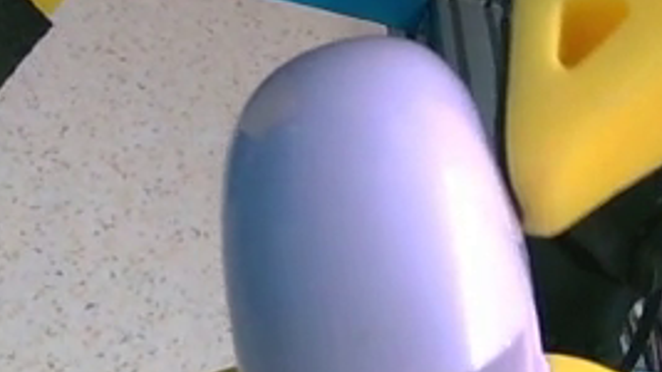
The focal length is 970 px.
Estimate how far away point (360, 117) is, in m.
0.064
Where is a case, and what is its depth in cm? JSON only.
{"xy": [380, 316], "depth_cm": 5.7}
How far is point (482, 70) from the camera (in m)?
0.696
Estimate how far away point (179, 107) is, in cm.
56.6
